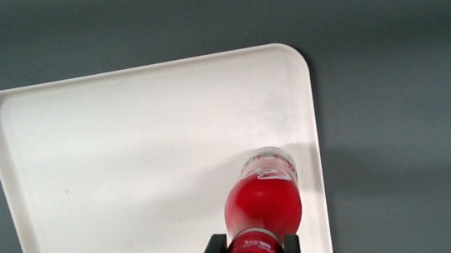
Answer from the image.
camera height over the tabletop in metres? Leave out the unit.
0.345
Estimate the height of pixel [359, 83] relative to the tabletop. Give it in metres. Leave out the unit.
0.000
